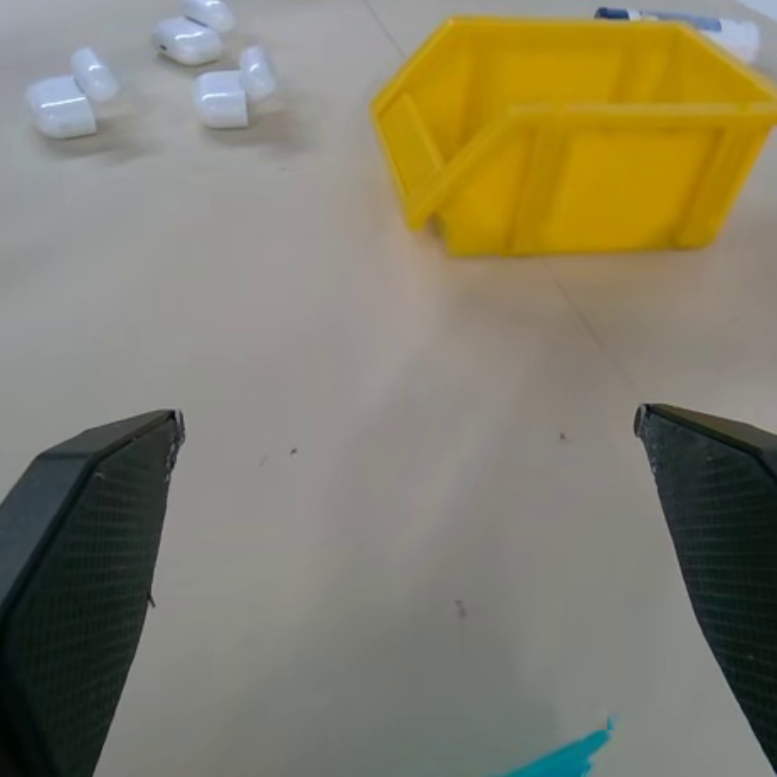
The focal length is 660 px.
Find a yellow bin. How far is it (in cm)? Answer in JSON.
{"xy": [547, 137], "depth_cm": 26.5}
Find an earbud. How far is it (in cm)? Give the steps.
Position in the image: (58, 101)
Edges: (37, 128), (110, 73)
Size in pixels = sqrt((110 - 37)**2 + (128 - 73)**2) = 91 px
Real size ~ 5.2 cm
Depth = focal length * real size / size in pixels = 660 * 5.2 / 91 = 37.7 cm
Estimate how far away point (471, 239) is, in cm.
30.4
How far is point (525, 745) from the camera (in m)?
0.153
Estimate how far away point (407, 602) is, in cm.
18.5
